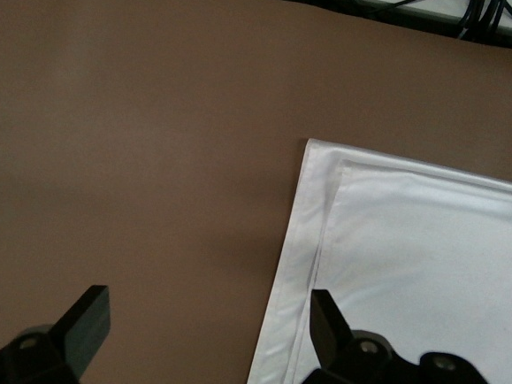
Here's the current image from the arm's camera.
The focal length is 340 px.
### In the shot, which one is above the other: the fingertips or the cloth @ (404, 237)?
the cloth @ (404, 237)

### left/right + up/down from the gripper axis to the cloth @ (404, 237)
20.8 cm right / 2.9 cm down

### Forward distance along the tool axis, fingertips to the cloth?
around 22.6 cm

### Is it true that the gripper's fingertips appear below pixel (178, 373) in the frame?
no

